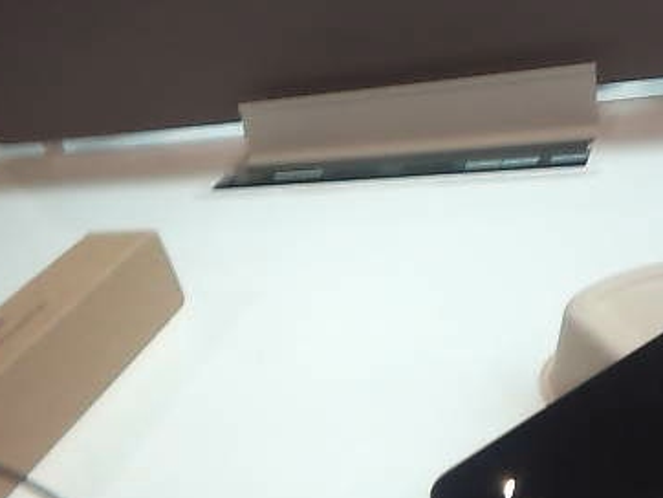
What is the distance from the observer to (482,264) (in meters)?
0.600

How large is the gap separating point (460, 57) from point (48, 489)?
542 millimetres

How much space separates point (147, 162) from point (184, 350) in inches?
17.37

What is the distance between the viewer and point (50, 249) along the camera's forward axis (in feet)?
2.702

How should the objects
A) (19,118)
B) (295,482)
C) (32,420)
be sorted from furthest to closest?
(19,118) → (32,420) → (295,482)

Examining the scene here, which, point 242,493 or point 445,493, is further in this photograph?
point 242,493

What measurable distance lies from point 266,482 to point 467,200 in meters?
0.331

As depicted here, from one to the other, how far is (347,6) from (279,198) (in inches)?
7.84

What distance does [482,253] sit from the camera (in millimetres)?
614

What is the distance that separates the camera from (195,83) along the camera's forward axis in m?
0.939

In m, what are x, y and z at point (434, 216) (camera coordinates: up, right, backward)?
(0.026, 0.085, -0.683)

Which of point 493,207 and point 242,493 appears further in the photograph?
point 493,207

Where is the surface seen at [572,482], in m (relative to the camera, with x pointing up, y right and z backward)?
(-0.098, 0.101, -0.344)

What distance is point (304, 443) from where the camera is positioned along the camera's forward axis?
0.473m

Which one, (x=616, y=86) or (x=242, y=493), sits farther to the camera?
(x=616, y=86)

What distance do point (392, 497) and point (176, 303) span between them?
0.287 meters

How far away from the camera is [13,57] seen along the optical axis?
1.011m

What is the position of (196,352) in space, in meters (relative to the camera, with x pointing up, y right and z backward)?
(-0.074, -0.096, -0.589)

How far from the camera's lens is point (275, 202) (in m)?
0.789

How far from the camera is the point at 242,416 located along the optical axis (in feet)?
1.675

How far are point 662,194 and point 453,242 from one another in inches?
6.19

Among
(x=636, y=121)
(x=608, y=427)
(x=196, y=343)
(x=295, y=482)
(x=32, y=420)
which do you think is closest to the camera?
(x=608, y=427)

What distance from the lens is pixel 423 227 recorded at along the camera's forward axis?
0.671m
